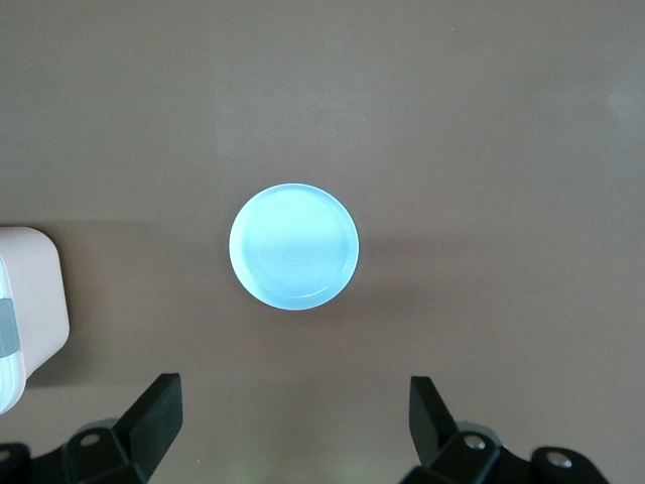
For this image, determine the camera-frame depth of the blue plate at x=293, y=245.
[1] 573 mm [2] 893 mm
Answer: [1]
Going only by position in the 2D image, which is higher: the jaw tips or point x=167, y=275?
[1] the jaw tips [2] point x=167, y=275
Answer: [2]
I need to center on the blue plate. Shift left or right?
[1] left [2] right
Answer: [1]
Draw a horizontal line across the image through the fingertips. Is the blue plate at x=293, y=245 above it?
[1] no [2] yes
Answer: [2]
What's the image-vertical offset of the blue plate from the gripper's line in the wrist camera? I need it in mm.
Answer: Up 9 mm.
